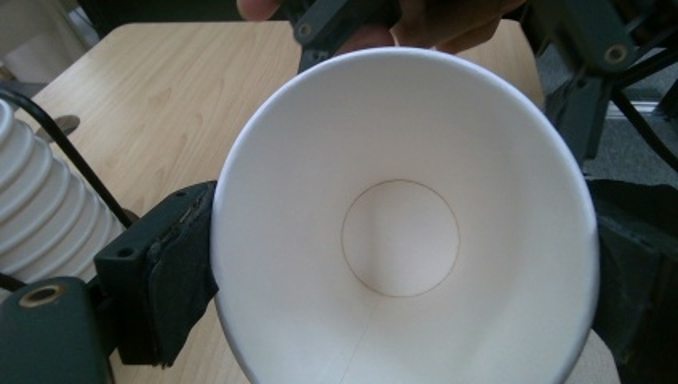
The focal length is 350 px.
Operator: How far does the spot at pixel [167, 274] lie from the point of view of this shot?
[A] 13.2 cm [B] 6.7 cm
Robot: B
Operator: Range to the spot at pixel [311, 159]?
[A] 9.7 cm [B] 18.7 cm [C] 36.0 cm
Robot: A
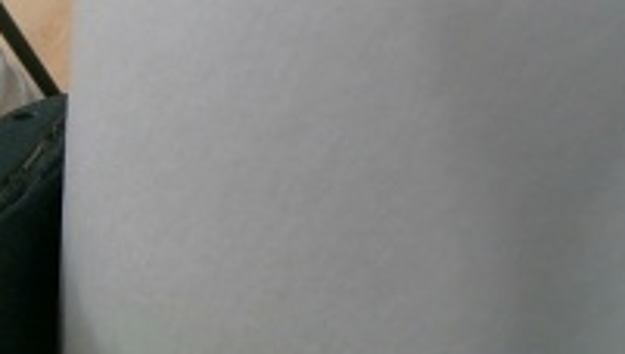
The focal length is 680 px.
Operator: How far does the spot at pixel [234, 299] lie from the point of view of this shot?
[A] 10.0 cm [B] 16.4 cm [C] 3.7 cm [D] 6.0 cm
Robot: D
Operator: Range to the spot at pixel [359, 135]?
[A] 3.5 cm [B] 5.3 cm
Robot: B
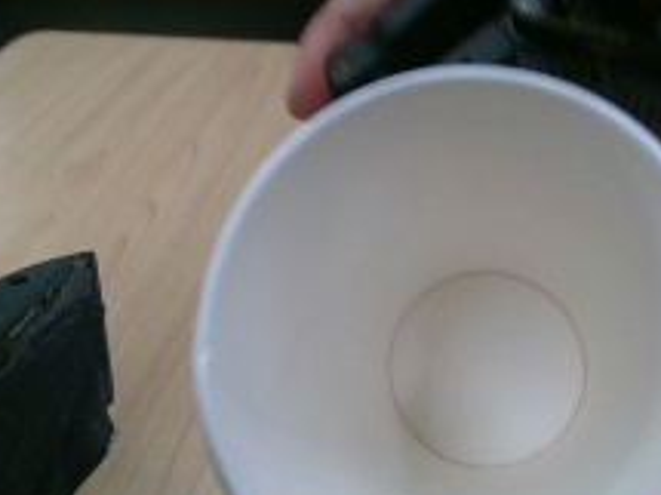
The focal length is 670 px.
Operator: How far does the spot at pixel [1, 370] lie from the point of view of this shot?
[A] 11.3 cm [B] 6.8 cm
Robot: B
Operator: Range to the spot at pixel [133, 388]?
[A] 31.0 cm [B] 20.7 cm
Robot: A
